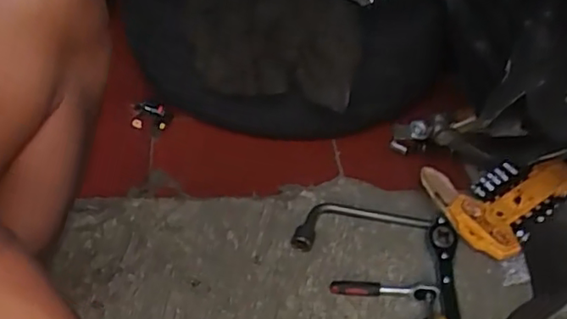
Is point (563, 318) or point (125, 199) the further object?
point (125, 199)

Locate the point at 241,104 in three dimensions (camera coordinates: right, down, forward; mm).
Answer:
(-68, -85, 965)

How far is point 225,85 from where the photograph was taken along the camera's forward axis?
950 millimetres

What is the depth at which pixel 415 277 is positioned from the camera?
85.7 cm

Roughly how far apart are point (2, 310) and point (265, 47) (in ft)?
2.014

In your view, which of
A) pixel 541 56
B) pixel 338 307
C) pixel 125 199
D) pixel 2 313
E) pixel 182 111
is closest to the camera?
pixel 2 313

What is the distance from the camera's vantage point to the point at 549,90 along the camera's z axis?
0.703 m

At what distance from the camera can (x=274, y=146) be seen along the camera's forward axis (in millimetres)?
1049

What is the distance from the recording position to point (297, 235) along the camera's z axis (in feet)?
2.905

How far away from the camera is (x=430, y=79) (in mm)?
1032

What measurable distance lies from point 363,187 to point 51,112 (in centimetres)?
59.9

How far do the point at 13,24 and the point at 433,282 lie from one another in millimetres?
632

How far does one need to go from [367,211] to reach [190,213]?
0.269 metres

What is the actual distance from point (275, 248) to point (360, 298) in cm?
14.2

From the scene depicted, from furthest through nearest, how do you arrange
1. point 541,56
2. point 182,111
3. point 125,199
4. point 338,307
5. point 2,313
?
point 182,111, point 125,199, point 338,307, point 541,56, point 2,313

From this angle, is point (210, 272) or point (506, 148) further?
point (506, 148)

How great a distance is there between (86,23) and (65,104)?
0.063 metres

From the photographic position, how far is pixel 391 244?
2.942 ft

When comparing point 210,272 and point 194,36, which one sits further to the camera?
point 194,36

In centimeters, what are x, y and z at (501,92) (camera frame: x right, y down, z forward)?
(24.6, -7.4, 70.8)

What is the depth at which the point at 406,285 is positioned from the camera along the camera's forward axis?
84.0cm

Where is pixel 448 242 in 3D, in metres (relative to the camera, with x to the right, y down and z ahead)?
(0.239, 0.121, 0.889)

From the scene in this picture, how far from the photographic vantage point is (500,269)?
0.872 m
